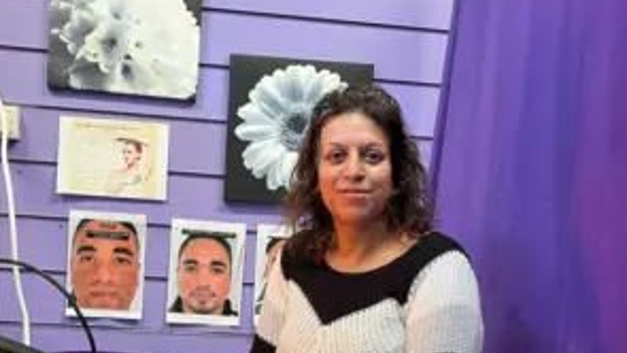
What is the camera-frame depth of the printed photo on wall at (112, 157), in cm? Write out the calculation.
Edges: (56, 159), (168, 159)
Physical span across the view ≈ 24.9 cm
Span in the image = 168 − 56 = 112 px
Focal length ≈ 840 px
Depth = focal length × physical span ÷ span in the image = 840 × 24.9 ÷ 112 = 186.8 cm
